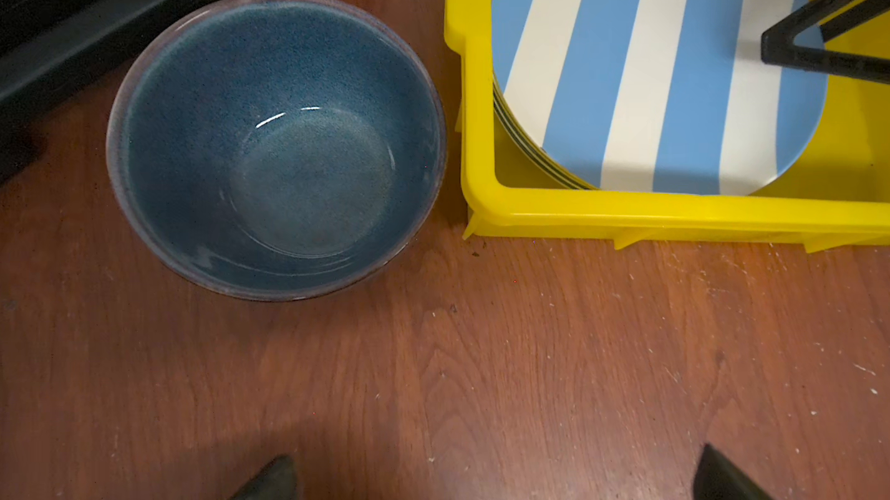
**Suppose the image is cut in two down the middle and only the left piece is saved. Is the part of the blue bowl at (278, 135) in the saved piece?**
Yes.

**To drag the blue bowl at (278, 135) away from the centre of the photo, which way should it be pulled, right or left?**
Left.

